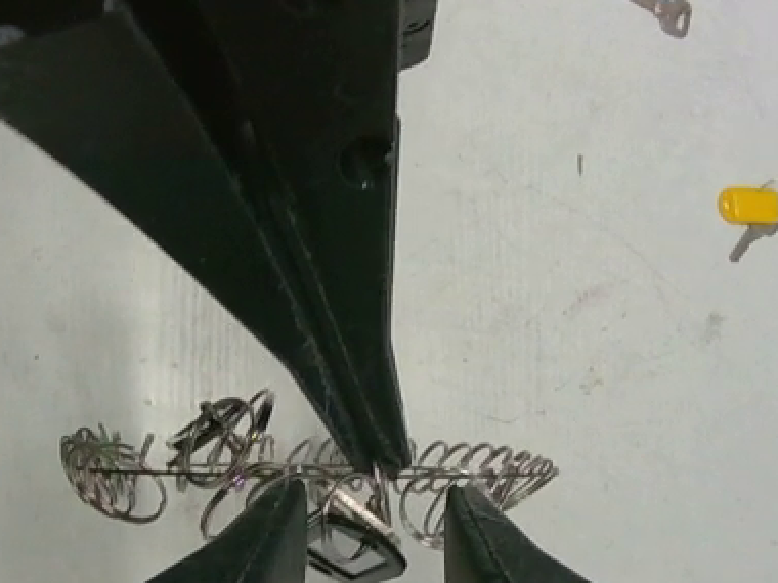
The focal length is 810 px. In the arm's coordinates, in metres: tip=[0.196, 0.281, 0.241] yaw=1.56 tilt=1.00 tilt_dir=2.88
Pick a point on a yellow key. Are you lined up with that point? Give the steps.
Yellow key: pixel (744, 205)
Where the gripper would land, going straight down: (191, 484)
Offset right in the picture ≈ 0.335 m
Offset up in the picture ≈ 0.174 m
Picture right, in the arm's axes = (cos(yaw), sin(yaw)) = (cos(1.56), sin(1.56)) = (0.011, 1.000)
Picture up, in the arm's axes = (-sin(yaw), cos(yaw)) = (-1.000, 0.011)
Move = offset right × picture right + offset up × picture up = 0.335 × (0.011, 1.000) + 0.174 × (-1.000, 0.011) = (-0.170, 0.337) m
New position = tip + move = (0.196, 0.281) + (-0.170, 0.337) = (0.026, 0.618) m
Length of the move = √((-0.170)² + 0.337²) = 0.377 m
Lined up (within 0.02 m)? 0.377 ≥ 0.02, so no
